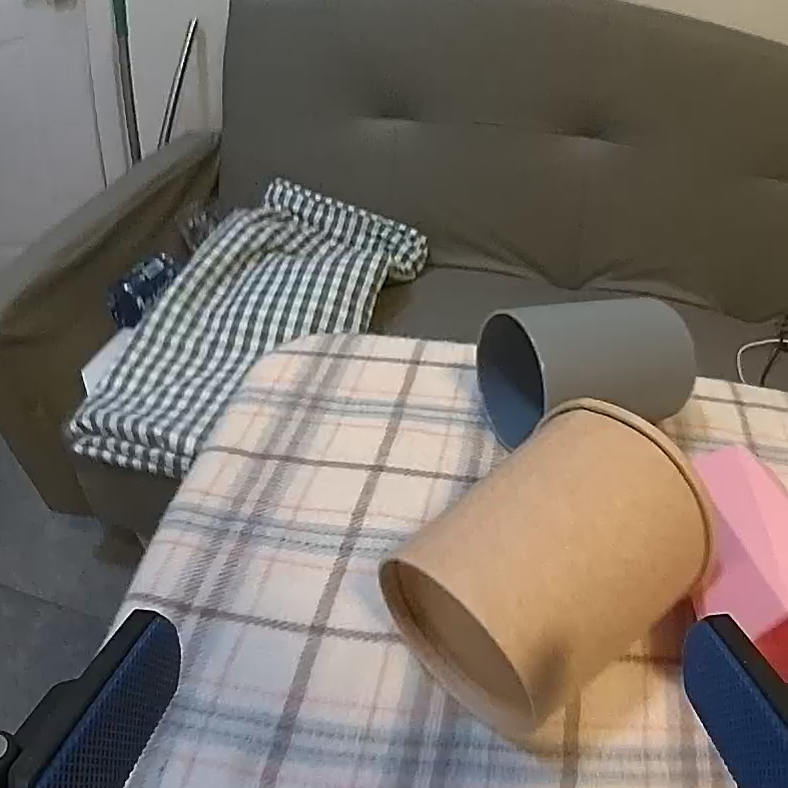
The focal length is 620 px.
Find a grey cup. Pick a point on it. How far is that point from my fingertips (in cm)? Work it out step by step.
Where the fingertips would meet: at (427, 603), depth ≈ 13.1 cm
Grey cup: at (593, 369), depth ≈ 27.4 cm
Forward = object depth - fingertip depth = 27.4 - 13.1 = 14.3 cm
Right of the fingertips ≈ 7.5 cm
Down from the fingertips ≈ -6.8 cm
Distance = √(forward² + right² + down²) = √(14.3² + 7.5² + (-6.8)²) = 17.5 cm
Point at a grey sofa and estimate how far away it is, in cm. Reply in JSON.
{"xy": [553, 159], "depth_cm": 82.0}
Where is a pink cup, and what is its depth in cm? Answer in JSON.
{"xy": [773, 560], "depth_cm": 18.9}
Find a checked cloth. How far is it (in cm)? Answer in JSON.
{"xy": [252, 299], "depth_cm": 71.1}
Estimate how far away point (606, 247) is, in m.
0.873
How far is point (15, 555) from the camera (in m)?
0.840
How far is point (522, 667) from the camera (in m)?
0.155
